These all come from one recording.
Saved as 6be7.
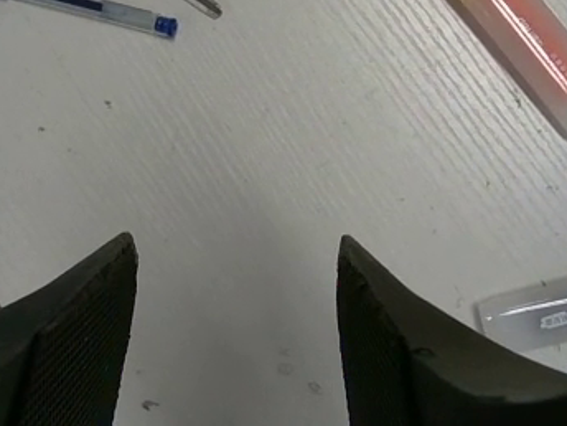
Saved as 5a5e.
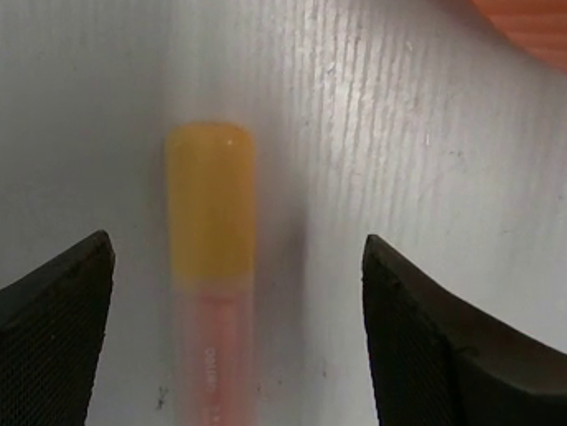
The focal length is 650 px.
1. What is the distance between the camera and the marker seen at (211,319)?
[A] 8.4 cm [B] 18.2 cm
[B]
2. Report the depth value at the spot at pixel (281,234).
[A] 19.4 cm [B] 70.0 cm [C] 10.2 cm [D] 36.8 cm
[A]
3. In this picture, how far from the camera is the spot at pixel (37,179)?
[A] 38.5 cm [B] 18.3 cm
[B]
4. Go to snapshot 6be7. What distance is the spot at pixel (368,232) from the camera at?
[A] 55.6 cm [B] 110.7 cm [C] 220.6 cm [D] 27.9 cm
[D]
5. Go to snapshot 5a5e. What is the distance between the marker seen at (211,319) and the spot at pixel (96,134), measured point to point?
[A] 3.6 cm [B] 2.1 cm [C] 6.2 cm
[C]
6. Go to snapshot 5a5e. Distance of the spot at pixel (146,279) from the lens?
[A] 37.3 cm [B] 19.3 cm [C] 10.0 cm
[B]
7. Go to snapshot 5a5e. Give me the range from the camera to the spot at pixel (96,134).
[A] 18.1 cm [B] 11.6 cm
[A]
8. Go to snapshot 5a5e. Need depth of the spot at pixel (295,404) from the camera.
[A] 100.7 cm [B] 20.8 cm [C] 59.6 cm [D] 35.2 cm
[B]
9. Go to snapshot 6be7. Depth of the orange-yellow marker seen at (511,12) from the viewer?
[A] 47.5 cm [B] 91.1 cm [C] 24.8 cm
[C]
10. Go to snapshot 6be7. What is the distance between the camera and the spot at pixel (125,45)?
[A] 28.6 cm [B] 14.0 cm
[A]
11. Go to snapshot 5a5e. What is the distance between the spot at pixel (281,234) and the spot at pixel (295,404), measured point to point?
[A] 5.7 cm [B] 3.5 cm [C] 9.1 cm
[A]
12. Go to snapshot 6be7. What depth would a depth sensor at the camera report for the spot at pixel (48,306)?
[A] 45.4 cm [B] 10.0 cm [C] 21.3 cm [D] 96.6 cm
[B]
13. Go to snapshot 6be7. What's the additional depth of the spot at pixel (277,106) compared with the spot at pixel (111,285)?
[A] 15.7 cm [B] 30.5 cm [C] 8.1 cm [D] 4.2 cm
[A]
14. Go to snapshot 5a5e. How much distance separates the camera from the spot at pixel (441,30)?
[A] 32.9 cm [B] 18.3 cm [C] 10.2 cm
[B]
